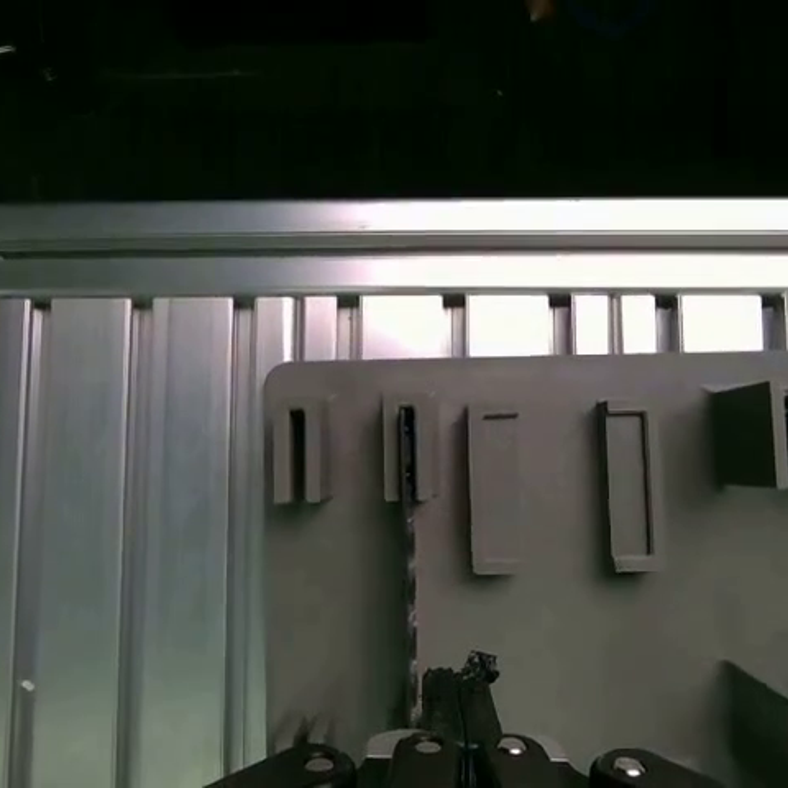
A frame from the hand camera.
Query: How do I get the grey holder block at pixel [631, 458] to the location of the grey holder plate at pixel [634, 529]? Answer in camera directions: left/right, up/down, forward/back. (in centimeters) Positive means right and up and forward. Answer in JSON.
Result: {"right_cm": 0.0, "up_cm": -2.4, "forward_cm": -0.2}
Query: Assess: is the grey holder block at pixel [631, 458] narrow enough for a finger spread of 4 cm? Answer in JSON.
Result: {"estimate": true}
